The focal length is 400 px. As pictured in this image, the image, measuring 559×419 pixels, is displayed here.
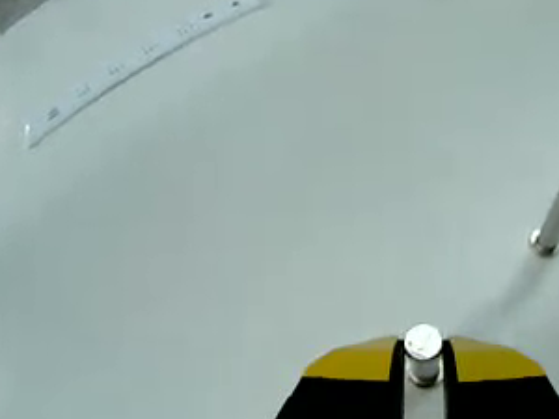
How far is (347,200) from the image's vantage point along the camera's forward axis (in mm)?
216

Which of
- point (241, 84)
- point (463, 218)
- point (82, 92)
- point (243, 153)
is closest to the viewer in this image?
point (463, 218)

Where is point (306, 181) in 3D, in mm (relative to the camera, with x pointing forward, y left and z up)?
(231, -16, 16)

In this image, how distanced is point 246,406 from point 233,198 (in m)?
0.12

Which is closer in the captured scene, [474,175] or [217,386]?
[217,386]

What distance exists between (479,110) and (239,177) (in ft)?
0.53

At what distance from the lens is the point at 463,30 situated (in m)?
0.28

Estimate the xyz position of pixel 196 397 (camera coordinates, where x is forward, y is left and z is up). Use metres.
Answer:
(0.175, 0.047, -0.090)

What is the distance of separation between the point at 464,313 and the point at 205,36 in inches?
13.51

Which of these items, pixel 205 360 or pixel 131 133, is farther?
pixel 131 133

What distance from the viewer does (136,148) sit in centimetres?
29.0

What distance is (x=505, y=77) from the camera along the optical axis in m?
0.24

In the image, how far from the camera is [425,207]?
19.9cm

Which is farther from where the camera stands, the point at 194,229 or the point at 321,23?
the point at 321,23

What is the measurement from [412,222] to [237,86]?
0.18 meters

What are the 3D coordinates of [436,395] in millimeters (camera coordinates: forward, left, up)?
(146, -61, -82)

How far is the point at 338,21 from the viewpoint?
33.0 cm

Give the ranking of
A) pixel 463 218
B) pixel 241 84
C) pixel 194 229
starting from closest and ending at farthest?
pixel 463 218
pixel 194 229
pixel 241 84

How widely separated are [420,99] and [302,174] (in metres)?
0.10

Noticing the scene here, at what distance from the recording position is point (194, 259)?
8.64 inches

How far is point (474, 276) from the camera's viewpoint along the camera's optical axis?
170 mm

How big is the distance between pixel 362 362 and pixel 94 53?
0.48 metres

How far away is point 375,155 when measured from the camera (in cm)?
22.8
